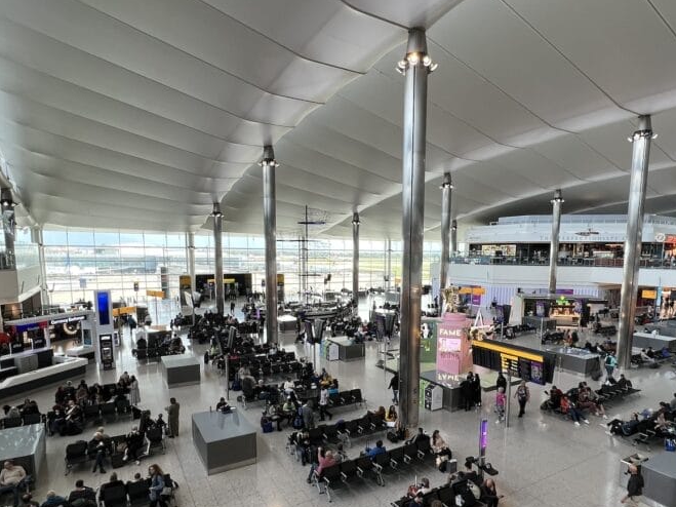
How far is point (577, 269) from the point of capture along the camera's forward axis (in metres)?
30.8

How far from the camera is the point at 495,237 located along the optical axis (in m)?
40.4

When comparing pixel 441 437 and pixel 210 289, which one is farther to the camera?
pixel 210 289

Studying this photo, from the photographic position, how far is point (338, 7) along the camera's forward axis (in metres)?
10.5

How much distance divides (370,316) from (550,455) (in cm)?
1955

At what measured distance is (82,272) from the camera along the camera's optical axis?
44.1 meters

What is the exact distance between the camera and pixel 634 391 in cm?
1321

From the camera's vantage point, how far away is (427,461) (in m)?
8.88

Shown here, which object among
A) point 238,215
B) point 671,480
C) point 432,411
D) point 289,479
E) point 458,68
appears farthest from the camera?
point 238,215

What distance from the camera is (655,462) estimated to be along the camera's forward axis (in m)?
7.26

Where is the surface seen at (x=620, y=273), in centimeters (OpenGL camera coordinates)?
(1909, -140, -2910)

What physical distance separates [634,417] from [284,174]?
2361 cm

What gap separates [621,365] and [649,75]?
11.0m

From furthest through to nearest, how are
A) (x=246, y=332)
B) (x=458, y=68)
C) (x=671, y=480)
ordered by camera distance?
(x=246, y=332) > (x=458, y=68) > (x=671, y=480)

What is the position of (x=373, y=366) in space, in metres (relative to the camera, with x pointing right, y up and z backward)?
(1.50, -4.69, -18.02)

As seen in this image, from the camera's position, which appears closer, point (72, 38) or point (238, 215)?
point (72, 38)

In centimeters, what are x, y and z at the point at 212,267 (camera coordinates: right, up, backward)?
(-1377, -187, -5212)

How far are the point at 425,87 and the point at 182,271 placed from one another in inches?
1673

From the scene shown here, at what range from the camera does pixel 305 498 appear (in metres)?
7.73

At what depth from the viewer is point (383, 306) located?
110 ft

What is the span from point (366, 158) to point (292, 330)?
1048cm

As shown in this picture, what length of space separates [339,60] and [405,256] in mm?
5568

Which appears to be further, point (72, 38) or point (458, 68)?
point (458, 68)
